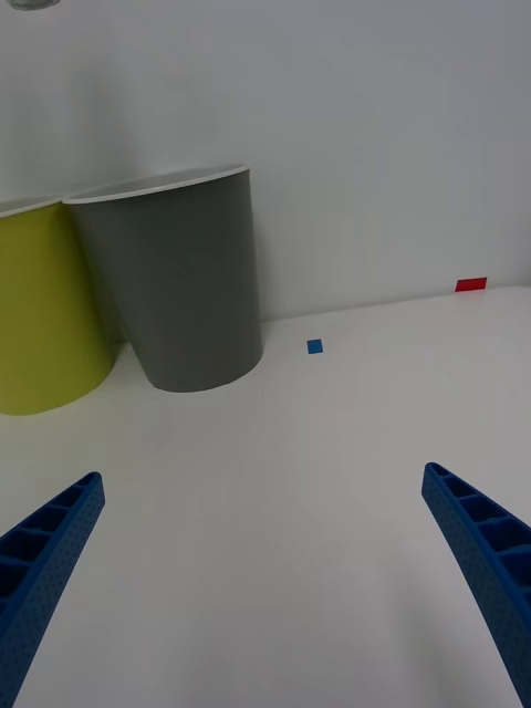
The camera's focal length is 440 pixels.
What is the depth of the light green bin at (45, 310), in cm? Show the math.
Physical size ≈ 25.6 cm
Edges: (60, 202), (60, 406)
Size in pixels = 406 - 202 = 204 px
Depth = focal length × physical size / size in pixels = 440 × 25.6 / 204 = 55.2 cm
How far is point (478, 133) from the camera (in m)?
0.522
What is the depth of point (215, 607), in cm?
28.8
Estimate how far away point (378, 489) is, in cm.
34.1
